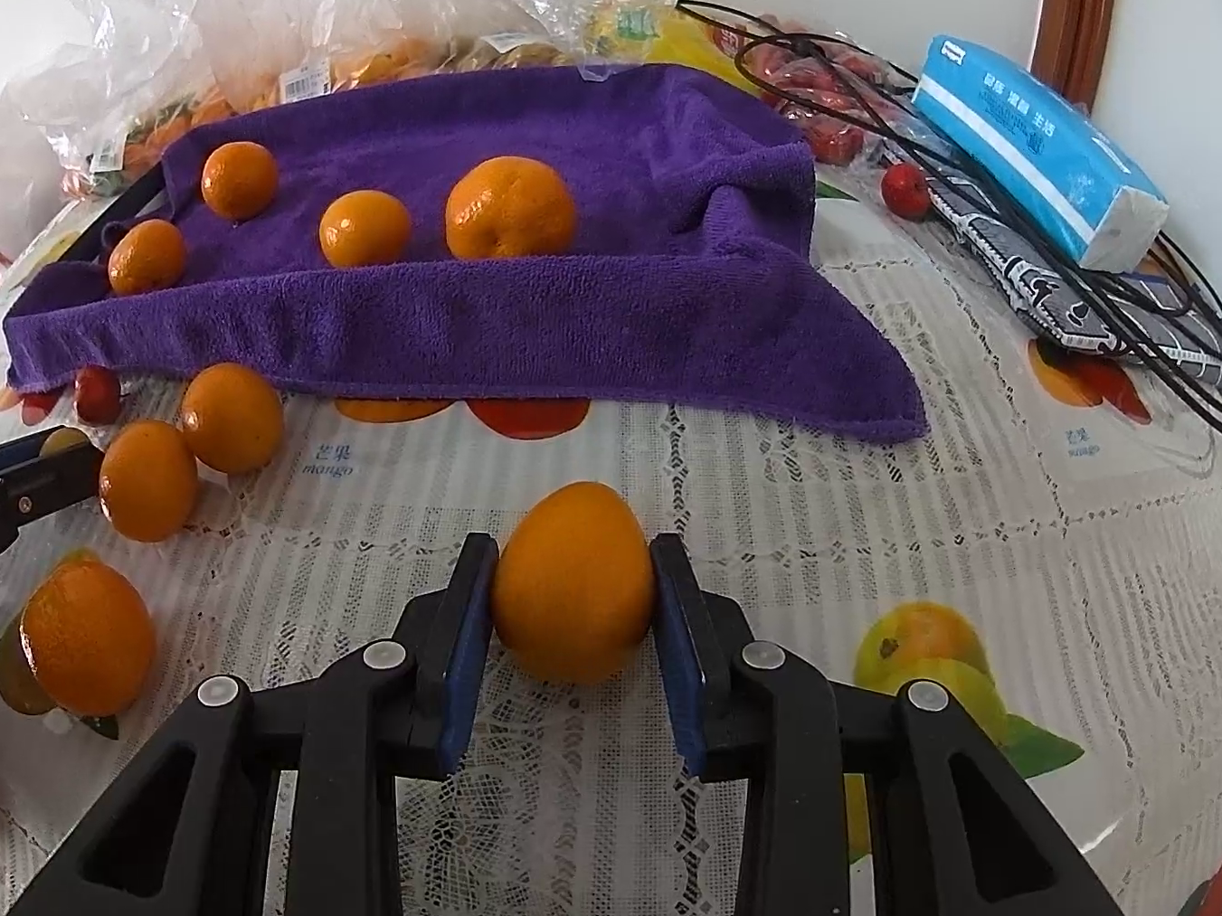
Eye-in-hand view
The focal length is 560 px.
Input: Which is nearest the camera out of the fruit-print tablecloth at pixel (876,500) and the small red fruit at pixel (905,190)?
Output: Looks like the fruit-print tablecloth.
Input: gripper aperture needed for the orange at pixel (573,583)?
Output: The orange at pixel (573,583): about 3 cm.
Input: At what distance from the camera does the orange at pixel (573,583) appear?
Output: About 10 cm.
